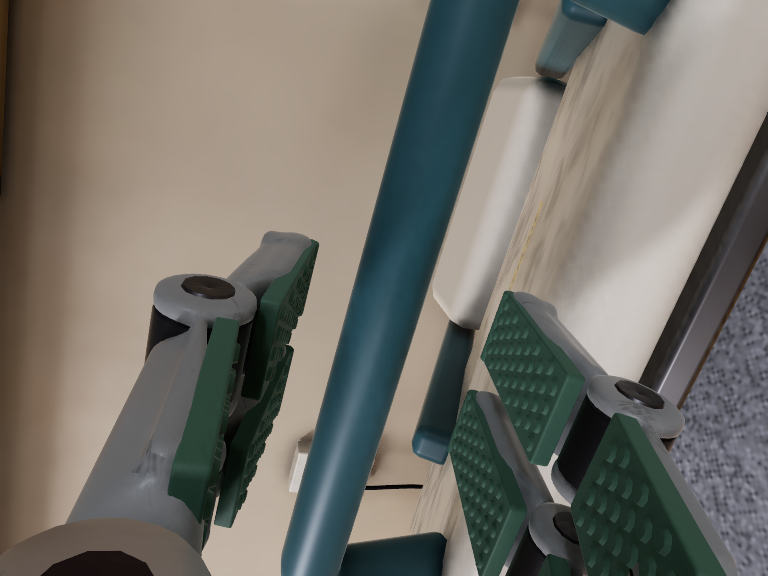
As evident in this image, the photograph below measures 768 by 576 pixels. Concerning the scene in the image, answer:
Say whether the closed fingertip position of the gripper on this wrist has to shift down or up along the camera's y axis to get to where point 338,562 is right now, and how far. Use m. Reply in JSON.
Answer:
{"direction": "down", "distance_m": 0.073}

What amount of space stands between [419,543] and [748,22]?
204mm

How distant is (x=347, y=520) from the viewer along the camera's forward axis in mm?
177

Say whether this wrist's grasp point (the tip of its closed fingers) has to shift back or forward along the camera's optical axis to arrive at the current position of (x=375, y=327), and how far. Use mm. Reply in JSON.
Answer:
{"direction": "forward", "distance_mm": 25}

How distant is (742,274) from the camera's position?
15.3cm

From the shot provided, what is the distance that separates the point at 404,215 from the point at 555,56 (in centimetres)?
30.6

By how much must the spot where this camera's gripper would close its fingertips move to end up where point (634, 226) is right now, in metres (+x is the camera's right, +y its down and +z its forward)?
(0.071, -0.040, 0.025)

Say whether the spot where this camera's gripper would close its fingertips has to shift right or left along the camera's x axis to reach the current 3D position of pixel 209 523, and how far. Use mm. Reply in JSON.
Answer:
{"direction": "left", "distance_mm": 34}

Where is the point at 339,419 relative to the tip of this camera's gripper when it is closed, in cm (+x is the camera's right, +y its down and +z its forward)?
(-1.5, 1.8, 3.6)

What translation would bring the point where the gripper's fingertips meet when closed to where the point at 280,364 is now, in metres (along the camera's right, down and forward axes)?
(-0.027, -0.004, 0.004)

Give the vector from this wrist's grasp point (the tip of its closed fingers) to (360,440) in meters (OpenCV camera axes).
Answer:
(-0.008, 0.025, 0.038)

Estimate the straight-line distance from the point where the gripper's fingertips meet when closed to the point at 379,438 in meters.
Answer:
0.051

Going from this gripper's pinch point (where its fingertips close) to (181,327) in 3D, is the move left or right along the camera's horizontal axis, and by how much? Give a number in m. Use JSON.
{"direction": "left", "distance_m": 0.031}

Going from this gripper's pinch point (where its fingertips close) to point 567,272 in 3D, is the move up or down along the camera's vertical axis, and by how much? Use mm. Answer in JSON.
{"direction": "up", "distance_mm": 28}

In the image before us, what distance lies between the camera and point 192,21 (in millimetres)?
567

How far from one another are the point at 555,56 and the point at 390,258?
310 millimetres

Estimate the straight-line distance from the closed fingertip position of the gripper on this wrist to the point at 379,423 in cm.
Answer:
4.4

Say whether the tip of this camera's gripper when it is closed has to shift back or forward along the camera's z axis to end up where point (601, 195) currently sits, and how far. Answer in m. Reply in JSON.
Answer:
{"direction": "forward", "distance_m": 0.032}

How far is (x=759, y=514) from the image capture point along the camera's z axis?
0.969 ft

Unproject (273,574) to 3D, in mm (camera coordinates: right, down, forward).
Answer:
(-182, 472, 875)
